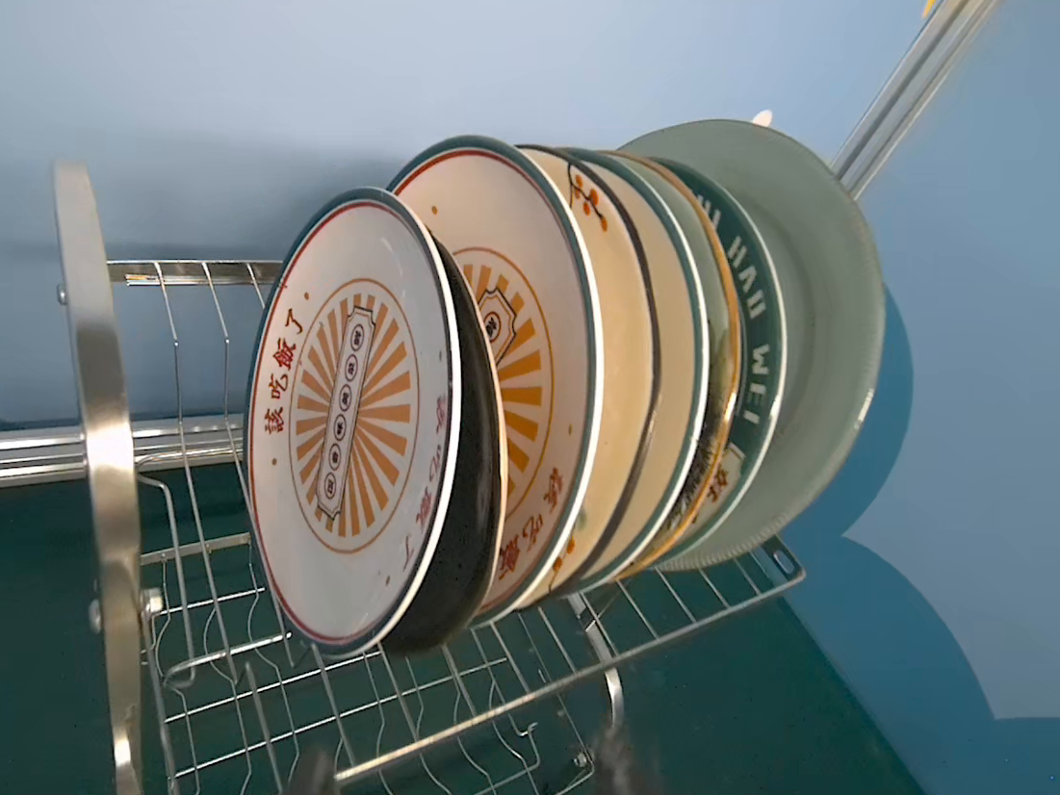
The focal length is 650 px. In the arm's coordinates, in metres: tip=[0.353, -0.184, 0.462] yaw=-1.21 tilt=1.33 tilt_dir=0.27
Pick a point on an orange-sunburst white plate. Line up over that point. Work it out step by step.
Orange-sunburst white plate: at (351, 419)
Going straight down, the gripper lands: below the image
Offset right in the image ≈ -0.013 m
Offset up in the image ≈ 0.162 m
Image right, in the arm's axes = (cos(yaw), sin(yaw)) = (cos(-1.21), sin(-1.21)) = (0.353, -0.936)
Image up, in the arm's axes = (-sin(yaw), cos(yaw)) = (0.936, 0.353)
Move = offset right × image right + offset up × image up = -0.013 × (0.353, -0.936) + 0.162 × (0.936, 0.353) = (0.147, 0.069) m
Goal = tip + move = (0.353, -0.184) + (0.147, 0.069) = (0.500, -0.115) m
Length of the move = √(0.147² + 0.069²) = 0.162 m
Lined up already (within 0.02 m)? 0.162 ≥ 0.02, so no
